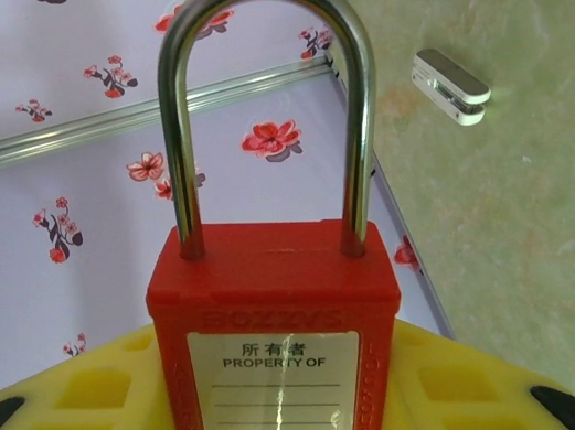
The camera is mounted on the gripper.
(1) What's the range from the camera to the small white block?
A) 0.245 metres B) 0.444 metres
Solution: B) 0.444 metres
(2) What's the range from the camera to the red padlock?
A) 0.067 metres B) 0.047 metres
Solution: A) 0.067 metres
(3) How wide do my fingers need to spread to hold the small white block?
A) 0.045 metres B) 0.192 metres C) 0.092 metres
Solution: A) 0.045 metres
